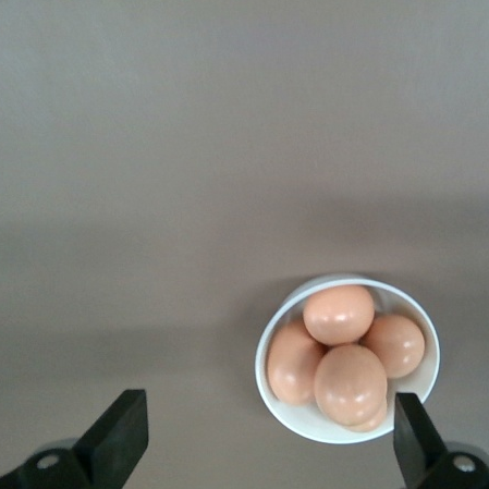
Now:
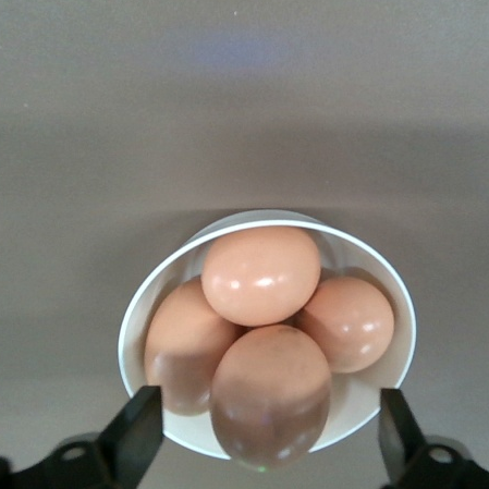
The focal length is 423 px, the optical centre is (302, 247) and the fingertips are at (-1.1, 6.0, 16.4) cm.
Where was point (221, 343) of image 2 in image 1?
[316, 357]
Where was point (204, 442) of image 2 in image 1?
[307, 425]
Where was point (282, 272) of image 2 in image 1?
[351, 312]
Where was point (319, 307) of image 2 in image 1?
[375, 333]
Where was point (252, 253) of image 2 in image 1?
[332, 301]
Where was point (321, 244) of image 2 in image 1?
[374, 294]
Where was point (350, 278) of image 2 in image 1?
[394, 315]
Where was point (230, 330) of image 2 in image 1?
[321, 348]
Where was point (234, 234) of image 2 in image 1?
[321, 291]
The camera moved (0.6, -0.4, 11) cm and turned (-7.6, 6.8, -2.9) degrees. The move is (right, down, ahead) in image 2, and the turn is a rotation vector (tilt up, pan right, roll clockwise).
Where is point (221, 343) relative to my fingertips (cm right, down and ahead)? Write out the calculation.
In image 1: (316, 357)
Lens distortion: small
Without the rotation = (316, 357) rotated by (7.6, -6.8, 2.9) degrees = (262, 298)
Disparity in y = 298 - 343 = -45 px
Pixels from centre = 298 - 247 = 51 px
Depth = (focal length · move down - pixels from centre · move ahead) / disparity = (423 · (-0.4) - 51 · 11) / (-45) = (-169.2 - 561) / (-45) = -730.2 / (-45) = 16.2 cm
Right of the camera = (x - centre x) · depth / focal length = (221 - 302) · 16.2 / 423 = -3.1 cm
Down from the camera = (y - centre y) · depth / focal length = (343 - 247) · 16.2 / 423 = 3.7 cm
From the fingertips = (right, down, depth) - fingertips = (-3.1, 3.7, 16.2) - (-1.1, 6.0, 16.4) = (-2.0, -2.3, -0.2) cm
Between the fingers? no
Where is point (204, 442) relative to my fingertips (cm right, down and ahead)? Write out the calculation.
In image 1: (307, 425)
Lens distortion: small
Without the rotation = (307, 425) rotated by (7.6, -6.8, 2.9) degrees = (250, 362)
Disparity in y = 362 - 442 = -80 px
Pixels from centre = 362 - 247 = 115 px
Depth = (focal length · move down - pixels from centre · move ahead) / disparity = (423 · (-0.4) - 115 · 11) / (-80) = (-169.2 - 1265) / (-80) = -1434.2 / (-80) = 17.9 cm
Right of the camera = (x - centre x) · depth / focal length = (204 - 302) · 17.9 / 423 = -4.1 cm
Down from the camera = (y - centre y) · depth / focal length = (442 - 247) · 17.9 / 423 = 8.3 cm
From the fingertips = (right, down, depth) - fingertips = (-4.1, 8.3, 17.9) - (-1.1, 6.0, 16.4) = (-3.0, 2.3, 1.5) cm
Between the fingers? no
